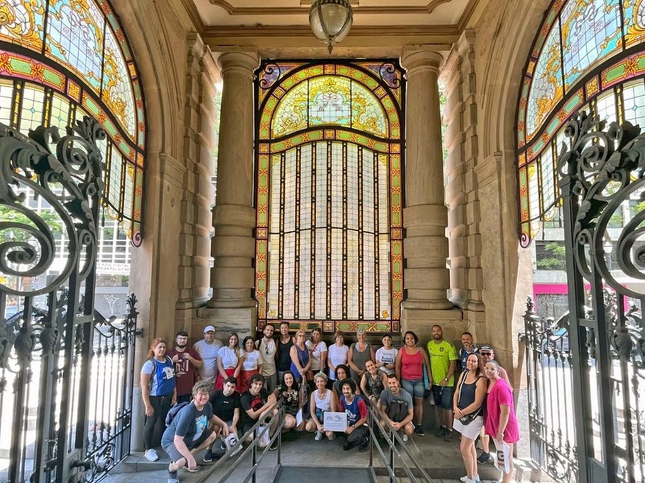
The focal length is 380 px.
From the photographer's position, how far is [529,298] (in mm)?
5152

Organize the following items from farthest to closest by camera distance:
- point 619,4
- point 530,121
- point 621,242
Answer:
1. point 530,121
2. point 619,4
3. point 621,242

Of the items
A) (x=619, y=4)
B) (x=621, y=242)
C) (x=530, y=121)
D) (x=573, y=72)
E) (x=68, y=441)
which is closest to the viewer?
(x=621, y=242)

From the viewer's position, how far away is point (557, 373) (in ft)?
14.1

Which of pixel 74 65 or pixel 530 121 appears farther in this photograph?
pixel 530 121

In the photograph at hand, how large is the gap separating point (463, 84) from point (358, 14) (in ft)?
7.40

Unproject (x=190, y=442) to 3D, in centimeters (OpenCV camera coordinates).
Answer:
(-147, 225, 423)

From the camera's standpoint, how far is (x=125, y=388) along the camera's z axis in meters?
4.80

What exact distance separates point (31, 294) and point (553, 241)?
18.9 m

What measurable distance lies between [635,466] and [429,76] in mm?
6252

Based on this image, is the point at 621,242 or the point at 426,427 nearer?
the point at 621,242

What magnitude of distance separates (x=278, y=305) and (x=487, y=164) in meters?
4.38

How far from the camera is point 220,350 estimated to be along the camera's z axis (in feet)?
17.8

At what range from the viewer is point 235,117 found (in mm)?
6844

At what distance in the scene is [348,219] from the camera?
289 inches

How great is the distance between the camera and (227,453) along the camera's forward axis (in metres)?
2.54

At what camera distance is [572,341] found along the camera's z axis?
204 centimetres

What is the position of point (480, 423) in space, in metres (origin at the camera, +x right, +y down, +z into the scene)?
(1.75, 2.01, 4.19)

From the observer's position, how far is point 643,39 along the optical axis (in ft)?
11.8

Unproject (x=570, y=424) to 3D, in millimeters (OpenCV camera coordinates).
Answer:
(3732, 2764, 5715)

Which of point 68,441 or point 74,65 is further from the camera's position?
point 74,65

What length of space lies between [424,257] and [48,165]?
18.5 feet

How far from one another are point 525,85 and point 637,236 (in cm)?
479
